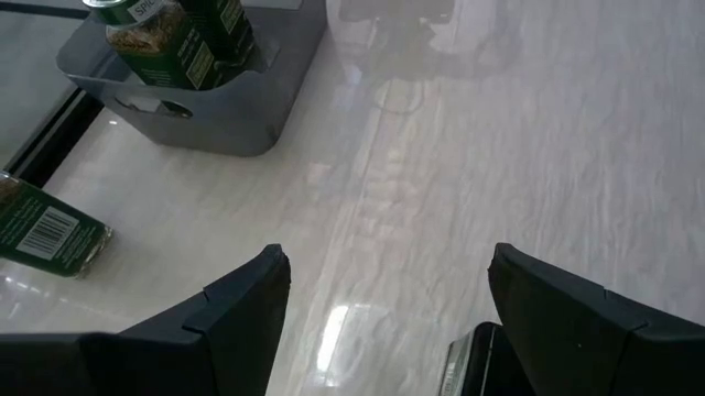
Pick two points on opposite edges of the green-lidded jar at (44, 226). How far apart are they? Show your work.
Actual size ≈ 4.1 cm
Opposite edges: (26, 264), (57, 200)
Apparent size = √((57 - 26)² + (264 - 200)²) = 71 px
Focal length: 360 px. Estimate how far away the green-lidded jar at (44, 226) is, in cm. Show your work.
Distance from the camera = focal length · actual size / apparent size = 360 · 4.1 / 71 = 20.8 cm
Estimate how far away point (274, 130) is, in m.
0.274
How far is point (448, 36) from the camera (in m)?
0.328
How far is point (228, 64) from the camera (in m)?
0.314
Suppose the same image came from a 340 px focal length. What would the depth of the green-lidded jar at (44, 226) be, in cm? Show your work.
Distance from the camera = focal length · actual size / apparent size = 340 · 4.1 / 71 = 19.6 cm
